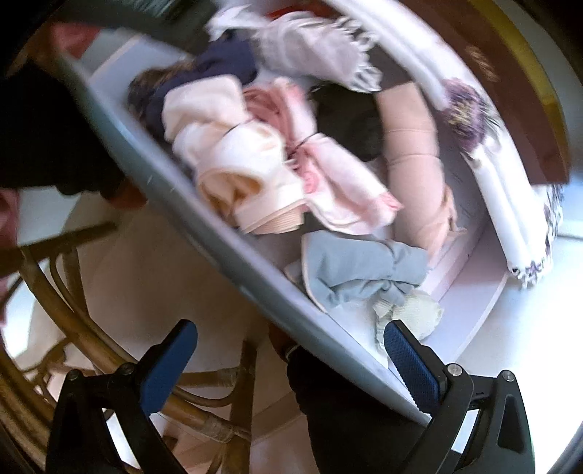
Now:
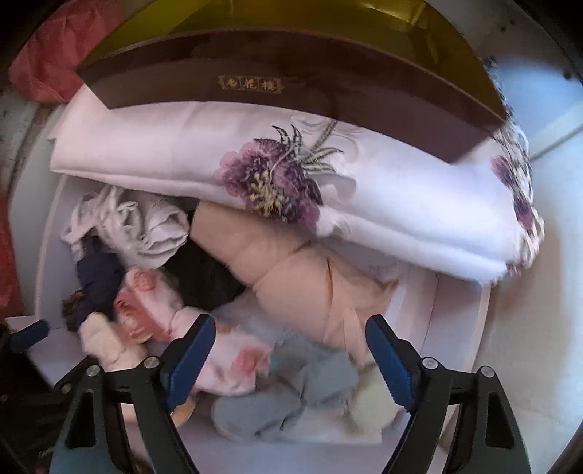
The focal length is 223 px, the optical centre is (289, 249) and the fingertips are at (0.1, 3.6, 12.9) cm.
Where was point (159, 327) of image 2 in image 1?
[293, 134]
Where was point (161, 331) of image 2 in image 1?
[293, 139]
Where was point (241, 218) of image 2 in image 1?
[424, 111]
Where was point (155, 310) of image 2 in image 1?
[302, 118]
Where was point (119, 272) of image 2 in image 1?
[254, 74]
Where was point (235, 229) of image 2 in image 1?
[420, 114]
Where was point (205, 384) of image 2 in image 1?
[322, 205]
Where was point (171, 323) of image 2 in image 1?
[309, 138]
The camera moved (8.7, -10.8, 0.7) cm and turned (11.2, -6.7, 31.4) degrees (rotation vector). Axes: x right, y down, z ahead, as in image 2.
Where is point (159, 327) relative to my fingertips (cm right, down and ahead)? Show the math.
Match in image 1: (293, 134)
Lens distortion: too large to triangulate
Depth by eye ≈ 15.3 cm
Right of the camera ≈ -10.8 cm
Down from the camera ≈ 6.5 cm
From the fingertips = (right, down, depth) - fingertips = (-10.8, 6.5, 15.3) - (0.1, 3.6, 12.9) = (-10.9, 2.9, 2.4) cm
Between the fingers? no
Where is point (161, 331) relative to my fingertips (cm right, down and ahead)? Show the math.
Match in image 1: (293, 139)
Lens distortion: too large to triangulate
Depth by eye ≈ 15.3 cm
Right of the camera ≈ -10.6 cm
Down from the camera ≈ 6.8 cm
From the fingertips = (right, down, depth) - fingertips = (-10.6, 6.8, 15.3) - (0.1, 3.6, 12.9) = (-10.7, 3.2, 2.4) cm
Between the fingers? no
